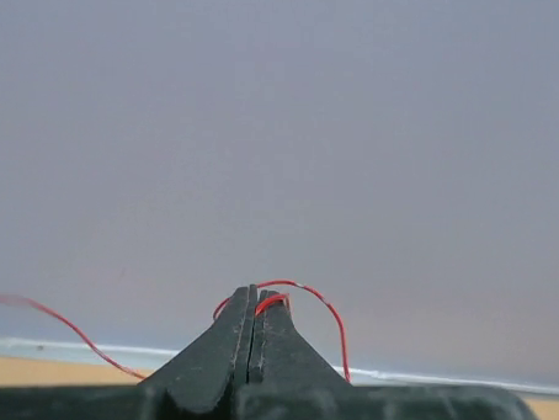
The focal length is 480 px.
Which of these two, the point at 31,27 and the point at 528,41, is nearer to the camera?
the point at 31,27

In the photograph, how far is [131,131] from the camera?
0.497 meters

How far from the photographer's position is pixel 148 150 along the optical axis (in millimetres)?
511

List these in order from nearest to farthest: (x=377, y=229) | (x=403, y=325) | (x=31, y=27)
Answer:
(x=31, y=27)
(x=377, y=229)
(x=403, y=325)

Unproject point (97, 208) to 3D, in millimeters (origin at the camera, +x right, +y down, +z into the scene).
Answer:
(-204, -1, 541)

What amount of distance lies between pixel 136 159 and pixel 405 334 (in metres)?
0.475

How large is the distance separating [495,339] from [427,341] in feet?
0.388

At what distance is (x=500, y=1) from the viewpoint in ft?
1.566

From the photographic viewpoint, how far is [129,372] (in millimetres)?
626

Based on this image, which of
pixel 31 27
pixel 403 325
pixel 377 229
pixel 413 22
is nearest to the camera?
pixel 31 27

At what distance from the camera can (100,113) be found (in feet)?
1.584

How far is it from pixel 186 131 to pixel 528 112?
0.380 metres

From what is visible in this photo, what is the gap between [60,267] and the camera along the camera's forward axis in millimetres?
577

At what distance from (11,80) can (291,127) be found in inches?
10.70

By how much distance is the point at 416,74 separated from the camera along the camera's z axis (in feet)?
1.660

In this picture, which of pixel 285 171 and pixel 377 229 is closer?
pixel 285 171

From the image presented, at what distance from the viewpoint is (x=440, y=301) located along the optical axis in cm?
69.9

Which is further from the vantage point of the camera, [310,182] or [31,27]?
[310,182]

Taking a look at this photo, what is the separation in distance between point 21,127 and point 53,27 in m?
0.107

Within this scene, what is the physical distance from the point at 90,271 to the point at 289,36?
36.0cm

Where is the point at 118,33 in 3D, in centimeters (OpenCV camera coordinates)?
(-14.5, -15.8, 44.5)

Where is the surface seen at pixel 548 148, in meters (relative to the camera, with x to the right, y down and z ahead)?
(0.321, -0.073, 0.579)

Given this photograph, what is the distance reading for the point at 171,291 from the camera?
620 millimetres
